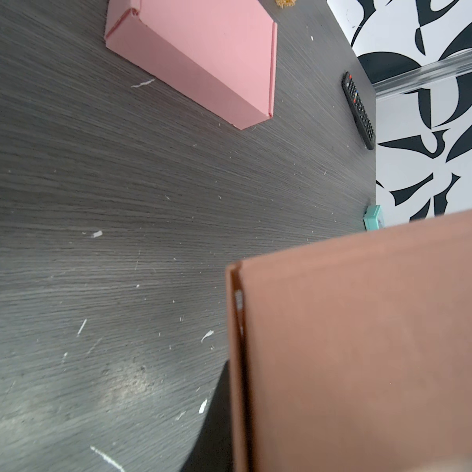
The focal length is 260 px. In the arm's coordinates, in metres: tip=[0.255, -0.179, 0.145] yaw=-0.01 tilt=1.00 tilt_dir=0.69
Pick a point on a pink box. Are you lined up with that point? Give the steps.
Pink box: pixel (204, 45)
Where the gripper would land if lowered straight down: (93, 321)
Gap right in the picture ≈ 0.051 m
Gap up in the picture ≈ 0.194 m
Picture right, in the arm's axes = (cos(yaw), sin(yaw)) = (cos(-0.01), sin(-0.01)) = (1.000, -0.010)
Picture up, in the arm's axes = (-sin(yaw), cos(yaw)) = (0.010, 1.000)
Move = gap right × picture right + gap up × picture up = 0.051 × (1.000, -0.010) + 0.194 × (0.010, 1.000) = (0.053, 0.193) m
Goal = tip + move = (0.255, -0.179) + (0.053, 0.193) = (0.308, 0.014) m
Length of the move = √(0.053² + 0.193²) = 0.200 m
Lined up (within 0.02 m)? 0.200 ≥ 0.02, so no
